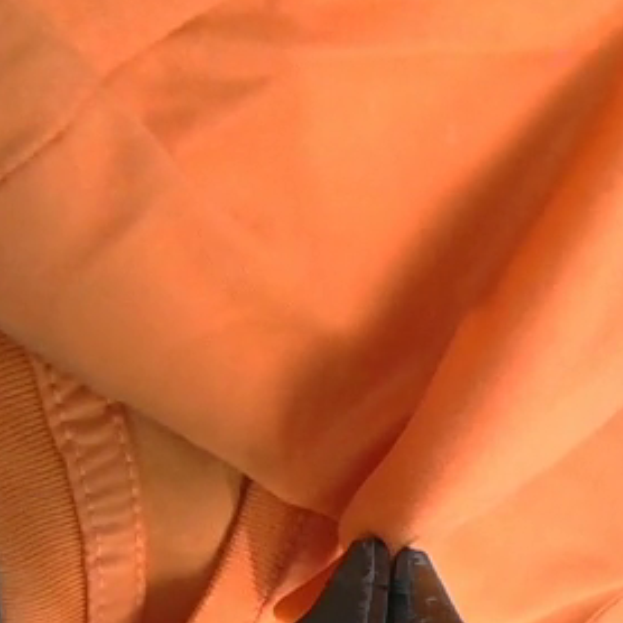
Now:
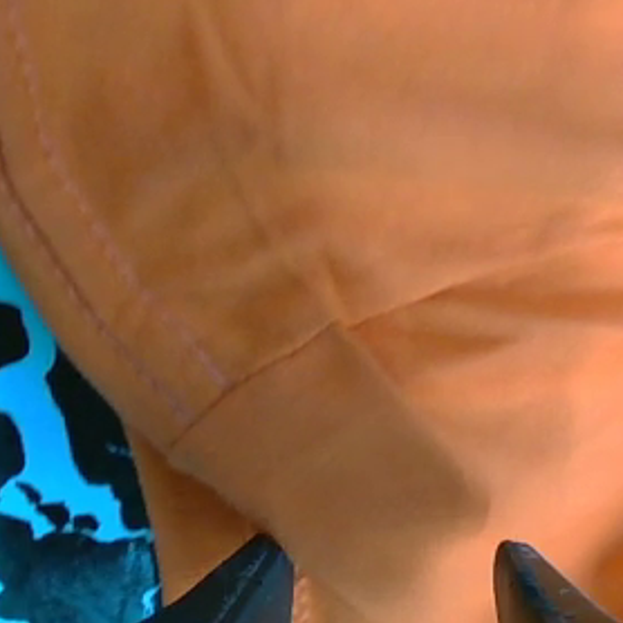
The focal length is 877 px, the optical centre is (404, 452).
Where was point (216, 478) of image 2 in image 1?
moved
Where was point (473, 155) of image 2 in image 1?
out of view
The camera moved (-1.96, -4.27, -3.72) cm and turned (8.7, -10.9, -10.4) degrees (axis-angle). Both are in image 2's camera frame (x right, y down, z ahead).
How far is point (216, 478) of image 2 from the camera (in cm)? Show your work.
Same point in image 1: it moved, so can't triangulate
Estimated depth ≈ 13.7 cm
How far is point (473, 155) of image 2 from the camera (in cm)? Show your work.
Same point in image 1: out of view, so can't triangulate
Estimated depth ≈ 13.9 cm
